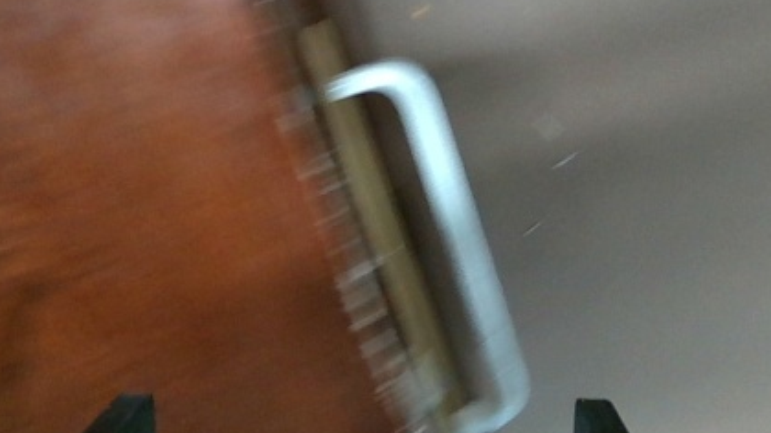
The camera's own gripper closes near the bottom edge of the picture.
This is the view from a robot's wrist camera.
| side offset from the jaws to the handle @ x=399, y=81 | 0.2 inches right |
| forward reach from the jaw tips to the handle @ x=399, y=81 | 4.3 inches |
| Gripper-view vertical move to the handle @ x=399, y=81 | up |
